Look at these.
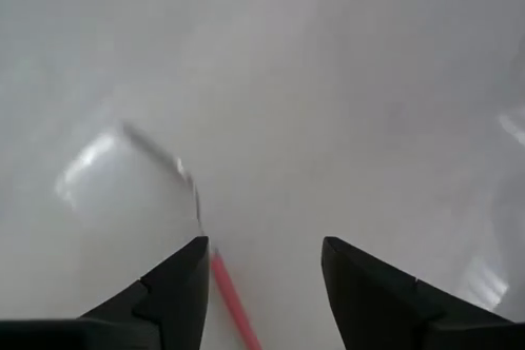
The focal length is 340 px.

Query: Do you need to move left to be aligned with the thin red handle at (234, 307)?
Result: Yes.
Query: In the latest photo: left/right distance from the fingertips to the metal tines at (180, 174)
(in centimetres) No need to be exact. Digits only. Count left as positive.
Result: 5
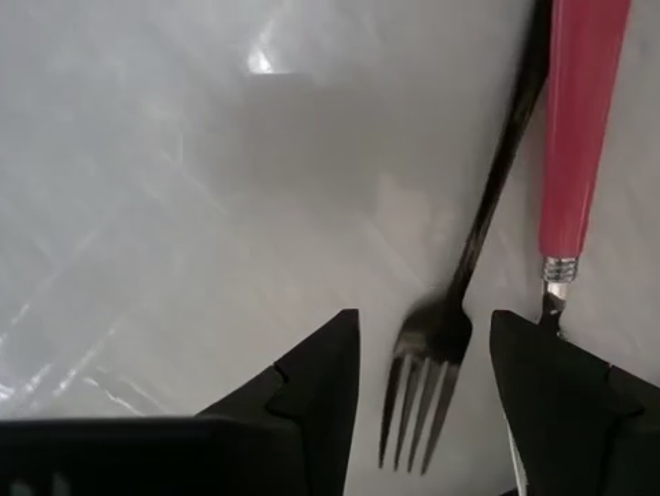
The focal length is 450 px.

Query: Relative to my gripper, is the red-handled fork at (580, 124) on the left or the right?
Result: right
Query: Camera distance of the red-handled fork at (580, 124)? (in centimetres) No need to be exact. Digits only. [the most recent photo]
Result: 15
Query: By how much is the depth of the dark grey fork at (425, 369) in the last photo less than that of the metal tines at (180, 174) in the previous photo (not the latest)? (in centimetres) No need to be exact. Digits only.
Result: 6
